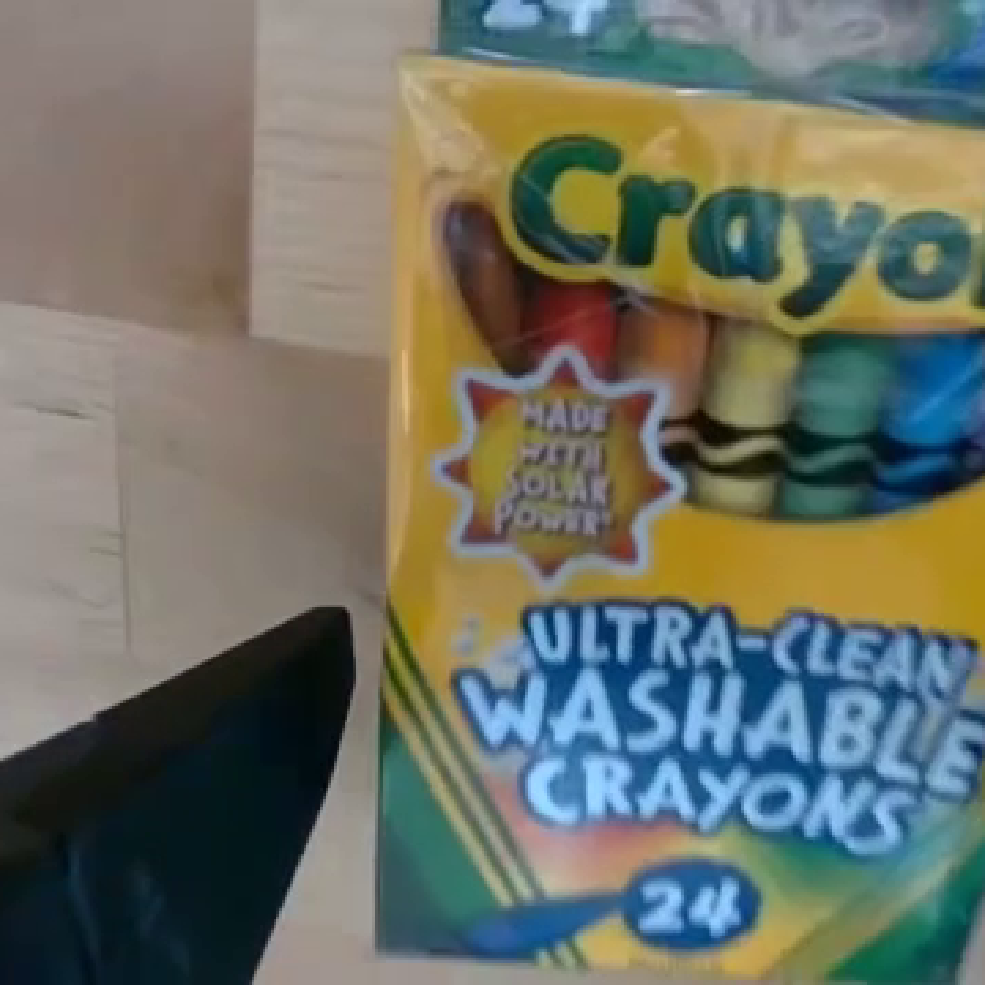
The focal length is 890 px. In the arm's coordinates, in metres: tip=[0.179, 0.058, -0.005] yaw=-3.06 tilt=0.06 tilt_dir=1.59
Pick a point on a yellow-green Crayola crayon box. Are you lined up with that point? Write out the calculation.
Yellow-green Crayola crayon box: pixel (797, 343)
Where the gripper would land: (691, 641)
Error right in the image ≈ 0.005 m
Error up in the image ≈ 0.043 m
Image right, in the arm's axes = (cos(yaw), sin(yaw)) = (cos(-3.06), sin(-3.06)) = (-0.997, -0.082)
Image up, in the arm's axes = (-sin(yaw), cos(yaw)) = (0.082, -0.997)
Move = error right · image right + error up · image up = 0.005 · (-0.997, -0.082) + 0.043 · (0.082, -0.997) = (-0.001, -0.043) m
Target = tip + move = (0.179, 0.058) + (-0.001, -0.043) = (0.178, 0.015) m
Length of the move = √((-0.001)² + (-0.043)²) = 0.043 m
Lined up (within 0.02 m)? 0.043 ≥ 0.02, so no
